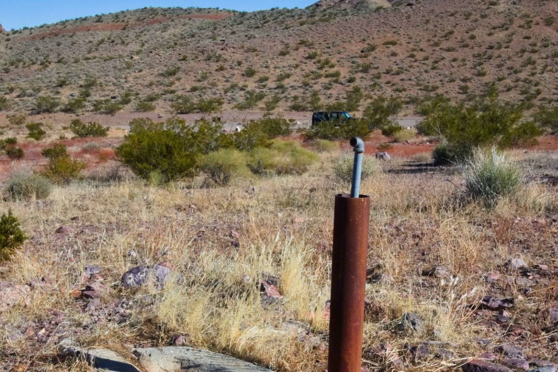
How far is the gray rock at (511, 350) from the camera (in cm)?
430.5
